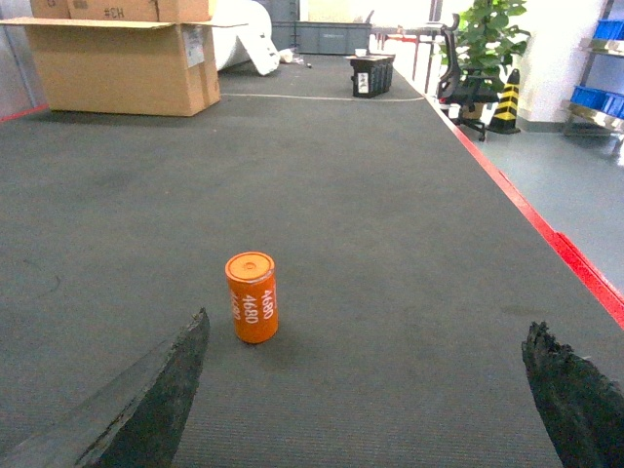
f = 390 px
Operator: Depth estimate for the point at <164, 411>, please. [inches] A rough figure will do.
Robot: 3
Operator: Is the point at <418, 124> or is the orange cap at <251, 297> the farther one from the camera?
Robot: point at <418, 124>
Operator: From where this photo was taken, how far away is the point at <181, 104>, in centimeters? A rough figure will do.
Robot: 115
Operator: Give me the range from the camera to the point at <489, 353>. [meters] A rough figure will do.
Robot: 0.39
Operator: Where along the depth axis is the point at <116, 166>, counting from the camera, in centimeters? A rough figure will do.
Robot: 82
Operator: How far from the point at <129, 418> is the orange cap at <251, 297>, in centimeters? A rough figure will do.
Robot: 29
